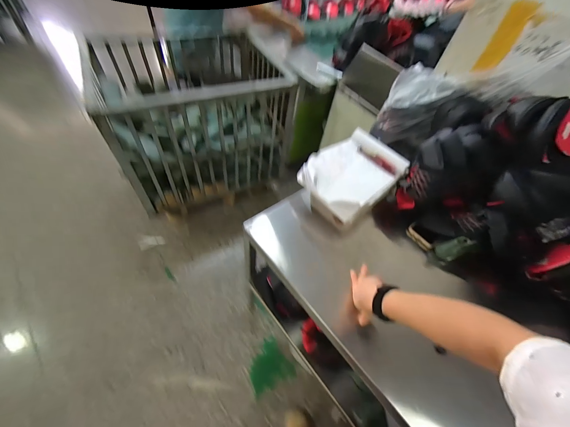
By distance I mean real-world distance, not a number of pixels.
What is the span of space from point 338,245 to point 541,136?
21.76 inches

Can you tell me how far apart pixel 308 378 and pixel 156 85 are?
66.34 inches

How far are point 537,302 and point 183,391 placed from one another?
126.8 cm

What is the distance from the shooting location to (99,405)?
0.994m

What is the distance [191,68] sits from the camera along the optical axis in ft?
4.654

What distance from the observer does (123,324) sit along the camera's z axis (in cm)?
117.4

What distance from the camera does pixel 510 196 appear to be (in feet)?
2.101

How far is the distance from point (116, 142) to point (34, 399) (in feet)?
3.643

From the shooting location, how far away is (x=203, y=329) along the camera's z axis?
1.193 m

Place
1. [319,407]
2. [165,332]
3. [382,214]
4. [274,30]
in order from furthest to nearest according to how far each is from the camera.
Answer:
[274,30] → [165,332] → [319,407] → [382,214]

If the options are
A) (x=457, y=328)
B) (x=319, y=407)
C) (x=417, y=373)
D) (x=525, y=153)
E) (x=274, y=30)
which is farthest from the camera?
(x=274, y=30)

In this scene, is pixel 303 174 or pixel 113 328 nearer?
pixel 303 174

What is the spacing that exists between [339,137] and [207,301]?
1161mm

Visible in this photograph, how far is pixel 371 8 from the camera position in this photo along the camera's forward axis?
1200mm

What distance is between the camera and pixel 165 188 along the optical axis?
3.986 ft

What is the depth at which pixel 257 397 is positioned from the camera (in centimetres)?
106.5

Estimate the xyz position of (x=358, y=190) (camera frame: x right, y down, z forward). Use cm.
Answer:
(19.5, -6.2, 65.6)

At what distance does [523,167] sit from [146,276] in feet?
5.150

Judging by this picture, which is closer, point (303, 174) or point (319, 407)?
point (303, 174)

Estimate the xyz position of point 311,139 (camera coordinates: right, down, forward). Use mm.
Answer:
(178, -494, 1649)

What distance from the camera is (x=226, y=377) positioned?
3.615 ft

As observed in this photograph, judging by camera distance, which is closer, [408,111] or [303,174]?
[303,174]

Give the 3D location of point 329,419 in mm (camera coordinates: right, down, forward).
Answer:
(183, 855, 1022)
